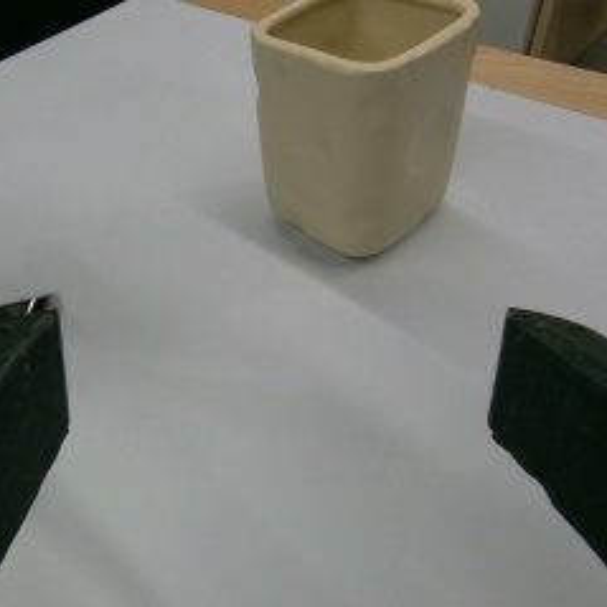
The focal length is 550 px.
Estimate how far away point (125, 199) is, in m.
0.36
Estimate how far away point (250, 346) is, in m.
0.26
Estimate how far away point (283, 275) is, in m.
0.29
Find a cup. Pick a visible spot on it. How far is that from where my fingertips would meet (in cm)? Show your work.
Where the fingertips would meet: pixel (273, 336), depth: about 11.2 cm
Cup: pixel (394, 87), depth: about 21.5 cm
Ahead = object depth - fingertip depth = 21.5 - 11.2 = 10.3 cm
Right of the fingertips: about 5.6 cm
Down from the fingertips: about -9.1 cm
Distance = sqrt(ahead^2 + right^2 + down^2) = sqrt(10.3^2 + 5.6^2 + (-9.1)^2) = 14.8 cm
